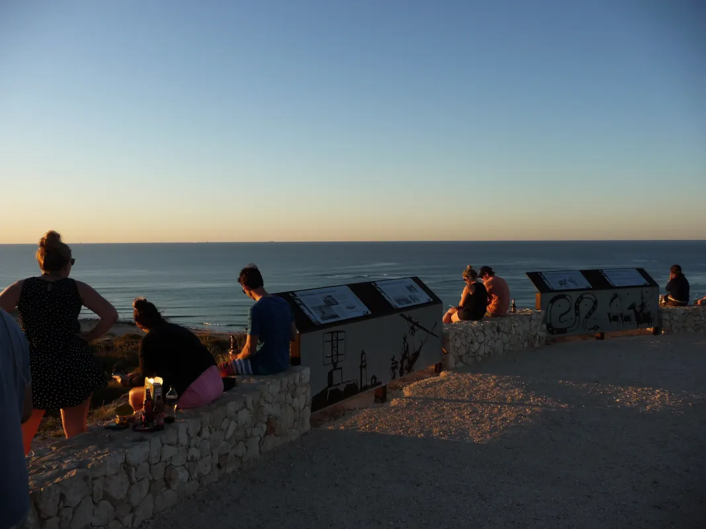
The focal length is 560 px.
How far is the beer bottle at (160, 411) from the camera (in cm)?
409.8
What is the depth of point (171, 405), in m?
4.359
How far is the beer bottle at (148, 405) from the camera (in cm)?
412.5
